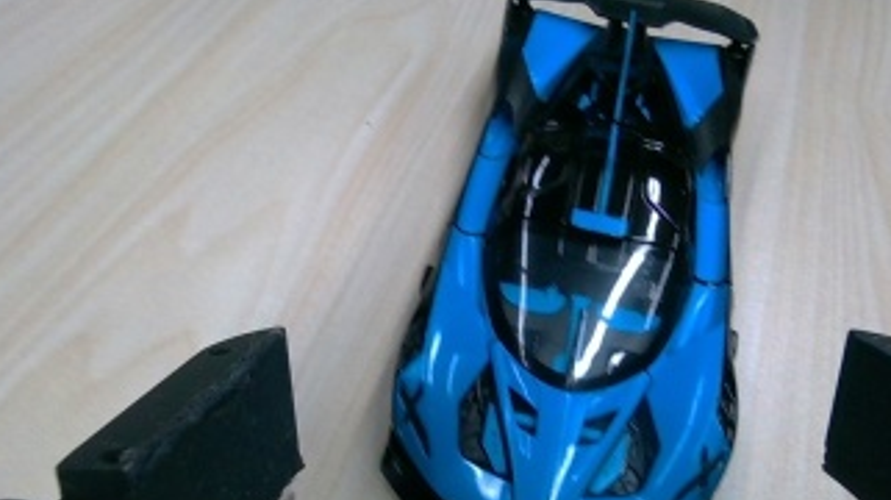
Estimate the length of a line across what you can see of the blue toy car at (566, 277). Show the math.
Physical size ~ 6.1 cm
Edges: (445, 254), (729, 310)
Apparent size = sqrt((729 - 445)**2 + (310 - 254)**2) = 289 px
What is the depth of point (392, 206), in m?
0.161
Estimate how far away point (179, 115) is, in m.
0.172
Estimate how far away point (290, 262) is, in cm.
15.0
